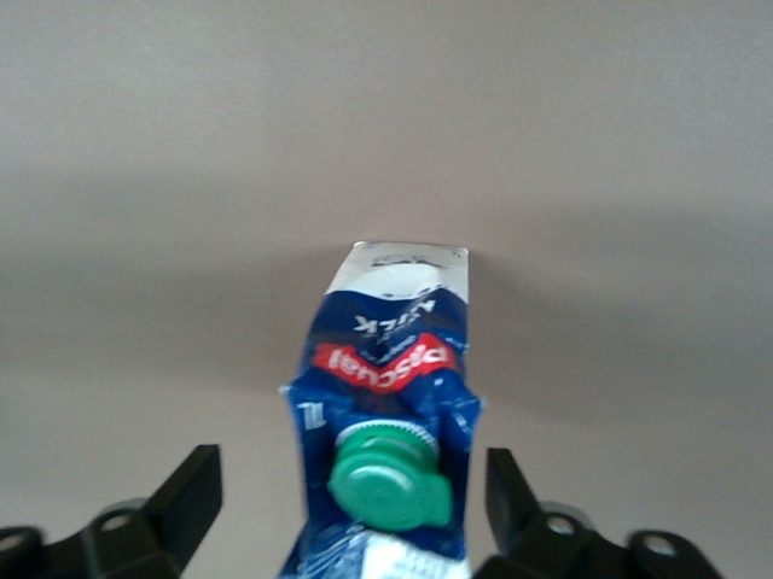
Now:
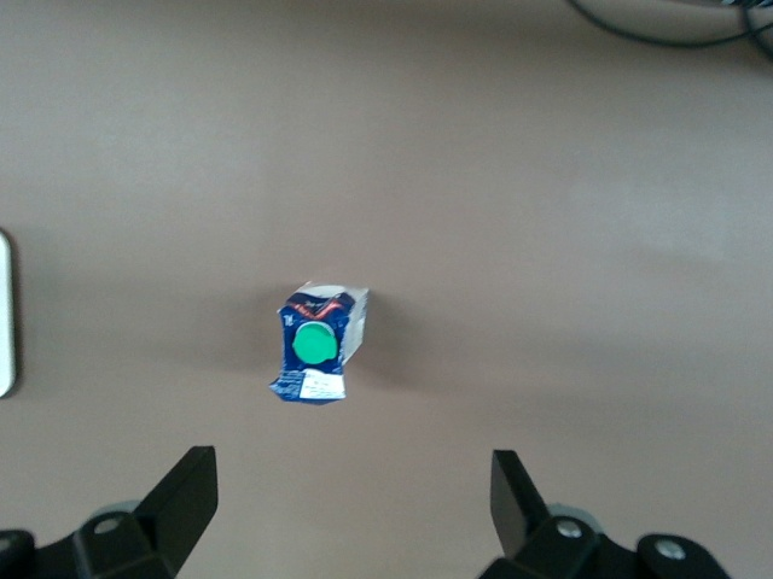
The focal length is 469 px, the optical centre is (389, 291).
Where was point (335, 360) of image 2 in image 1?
[447, 528]
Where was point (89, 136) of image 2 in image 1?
out of view
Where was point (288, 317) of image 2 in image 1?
[311, 407]
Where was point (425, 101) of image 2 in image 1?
out of view
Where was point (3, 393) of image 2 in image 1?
out of view
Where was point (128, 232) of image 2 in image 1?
[48, 167]
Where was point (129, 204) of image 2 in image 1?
[38, 115]
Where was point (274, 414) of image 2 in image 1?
hidden
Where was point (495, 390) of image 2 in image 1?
[698, 417]
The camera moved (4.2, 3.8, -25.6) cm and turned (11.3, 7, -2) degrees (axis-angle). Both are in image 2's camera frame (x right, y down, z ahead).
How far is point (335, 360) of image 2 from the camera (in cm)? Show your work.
In image 1: (447, 528)
Lens distortion: small
Corrected for the turn = (447, 528) rotated by (-11.3, -7, 2) degrees = (382, 658)
Disparity in y = 658 − 360 = 298 px
Pixels from centre = 658 − 291 = 367 px
Depth = (focal length × move down − pixels from centre × move ahead) / disparity = (469 × 3.8 − 367 × (-25.6)) / 298 = (1782.2 − (-9395.2)) / 298 = 11177.4 / 298 = 37.5 cm
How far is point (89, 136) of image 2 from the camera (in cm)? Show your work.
In image 1: out of view, so can't triangulate
Estimated depth ≈ 54.0 cm
